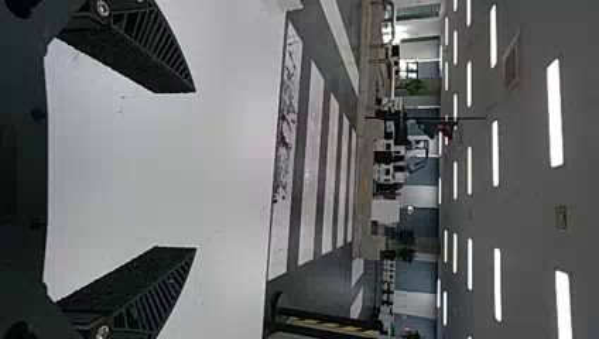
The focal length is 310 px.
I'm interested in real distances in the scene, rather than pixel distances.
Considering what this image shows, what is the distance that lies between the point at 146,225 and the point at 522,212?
5.355 metres

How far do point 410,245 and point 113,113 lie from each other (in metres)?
14.449

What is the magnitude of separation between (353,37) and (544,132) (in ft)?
11.853

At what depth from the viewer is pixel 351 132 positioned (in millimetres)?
5862

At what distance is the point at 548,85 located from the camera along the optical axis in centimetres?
365.8

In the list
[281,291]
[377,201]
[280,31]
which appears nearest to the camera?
[280,31]

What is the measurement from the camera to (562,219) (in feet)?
10.827

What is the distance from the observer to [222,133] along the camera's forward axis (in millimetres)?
485

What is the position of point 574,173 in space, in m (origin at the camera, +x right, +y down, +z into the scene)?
(2.785, 0.050, 3.138)

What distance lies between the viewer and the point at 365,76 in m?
6.827

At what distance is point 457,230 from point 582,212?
713.2 cm

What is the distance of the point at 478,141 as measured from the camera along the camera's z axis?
7196 mm

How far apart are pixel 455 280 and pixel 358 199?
5.217 metres

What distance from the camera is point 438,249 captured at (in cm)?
1312.8

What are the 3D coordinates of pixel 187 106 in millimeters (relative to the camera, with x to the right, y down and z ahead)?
(-156, -82, 407)

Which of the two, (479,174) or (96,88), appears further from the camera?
(479,174)

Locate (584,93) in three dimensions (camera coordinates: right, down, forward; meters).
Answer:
(2.773, -0.737, 3.018)

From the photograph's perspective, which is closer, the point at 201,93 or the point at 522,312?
the point at 201,93

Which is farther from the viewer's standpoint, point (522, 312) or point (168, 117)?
point (522, 312)

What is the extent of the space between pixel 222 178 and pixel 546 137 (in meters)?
4.584

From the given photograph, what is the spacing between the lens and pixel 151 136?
354mm

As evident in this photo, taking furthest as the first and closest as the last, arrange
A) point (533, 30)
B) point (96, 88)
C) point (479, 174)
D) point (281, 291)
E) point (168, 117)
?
1. point (479, 174)
2. point (533, 30)
3. point (281, 291)
4. point (168, 117)
5. point (96, 88)

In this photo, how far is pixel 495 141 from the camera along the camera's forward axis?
226.18 inches
